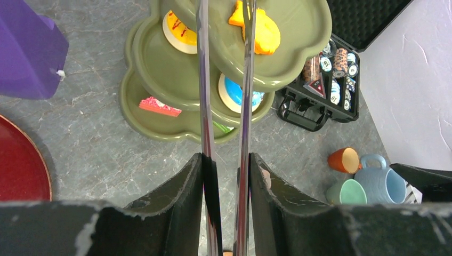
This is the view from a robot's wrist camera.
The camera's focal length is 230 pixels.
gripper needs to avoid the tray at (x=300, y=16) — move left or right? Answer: Left.
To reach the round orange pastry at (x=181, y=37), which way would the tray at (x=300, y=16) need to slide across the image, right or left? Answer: Left.
